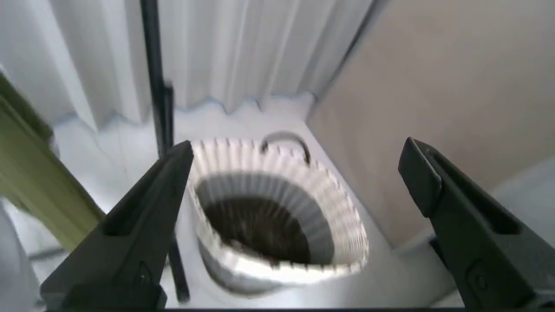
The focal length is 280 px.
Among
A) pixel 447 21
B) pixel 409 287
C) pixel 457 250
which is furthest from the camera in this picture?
pixel 409 287

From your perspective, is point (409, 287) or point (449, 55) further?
point (409, 287)

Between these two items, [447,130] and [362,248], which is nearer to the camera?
[362,248]

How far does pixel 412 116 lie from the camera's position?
3.489ft

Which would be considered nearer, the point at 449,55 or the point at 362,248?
the point at 362,248

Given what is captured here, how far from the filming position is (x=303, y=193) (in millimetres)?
898

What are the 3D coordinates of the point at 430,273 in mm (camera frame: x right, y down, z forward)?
(674, 513, 1204)

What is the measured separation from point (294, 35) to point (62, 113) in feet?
3.397

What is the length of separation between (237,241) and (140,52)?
0.781m

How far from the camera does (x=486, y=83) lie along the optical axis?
858 millimetres

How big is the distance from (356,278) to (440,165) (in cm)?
109.1

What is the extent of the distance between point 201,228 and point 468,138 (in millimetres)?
884

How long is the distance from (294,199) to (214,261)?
0.333 metres

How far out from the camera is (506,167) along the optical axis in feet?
2.771

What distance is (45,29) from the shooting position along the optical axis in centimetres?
87.8

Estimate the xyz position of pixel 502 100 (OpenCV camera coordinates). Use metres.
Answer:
(0.681, -0.164, 0.829)

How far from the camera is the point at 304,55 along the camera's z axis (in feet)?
4.533

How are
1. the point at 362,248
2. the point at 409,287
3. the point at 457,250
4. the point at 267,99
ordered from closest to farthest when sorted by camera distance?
the point at 457,250, the point at 362,248, the point at 409,287, the point at 267,99

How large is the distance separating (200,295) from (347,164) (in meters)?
0.850

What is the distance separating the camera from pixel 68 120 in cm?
116.0

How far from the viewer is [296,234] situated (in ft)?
3.257

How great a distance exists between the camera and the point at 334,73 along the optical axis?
4.982ft

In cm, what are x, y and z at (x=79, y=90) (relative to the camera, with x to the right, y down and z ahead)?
(-74.8, -24.8, 105.7)
